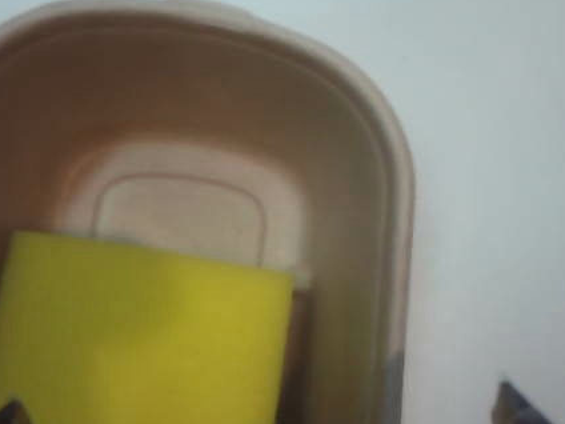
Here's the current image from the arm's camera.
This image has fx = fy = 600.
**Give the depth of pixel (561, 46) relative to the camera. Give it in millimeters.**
222 mm.

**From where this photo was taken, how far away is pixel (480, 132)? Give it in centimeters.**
20.9 cm.

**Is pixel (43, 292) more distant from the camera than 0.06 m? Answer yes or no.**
Yes.

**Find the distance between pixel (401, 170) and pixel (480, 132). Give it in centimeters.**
7.1 cm.

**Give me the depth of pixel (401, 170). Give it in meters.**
0.153 m.

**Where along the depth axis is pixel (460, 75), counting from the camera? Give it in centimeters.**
21.3 cm.

